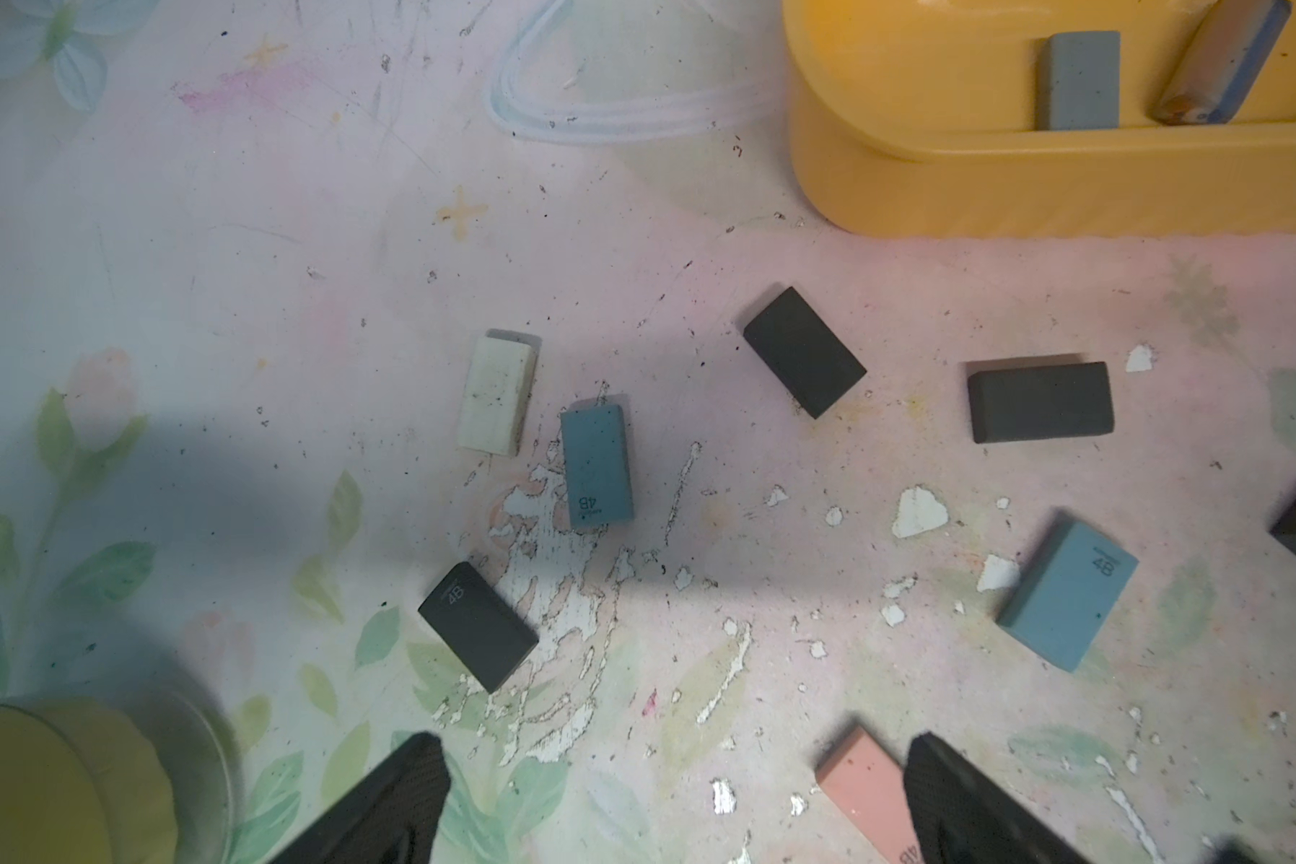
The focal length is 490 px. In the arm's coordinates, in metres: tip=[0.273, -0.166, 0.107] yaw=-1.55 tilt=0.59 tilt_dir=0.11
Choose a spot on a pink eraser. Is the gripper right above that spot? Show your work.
Pink eraser: pixel (864, 777)
Spot straight below the gripper: (696, 620)
Error right in the image ≈ 0.059 m
Error up in the image ≈ -0.048 m
Image right, in the arm's axes = (cos(yaw), sin(yaw)) = (cos(-1.55), sin(-1.55)) = (0.021, -1.000)
Image up, in the arm's axes = (-sin(yaw), cos(yaw)) = (1.000, 0.021)
Move = error right × image right + error up × image up = 0.059 × (0.021, -1.000) + (-0.048) × (1.000, 0.021) = (-0.047, -0.060) m
Target = tip + move = (0.273, -0.166) + (-0.047, -0.060) = (0.226, -0.226) m
Length of the move = √((-0.047)² + (-0.060)²) = 0.076 m
Lined up (within 0.02 m)? 0.076 ≥ 0.02, so no
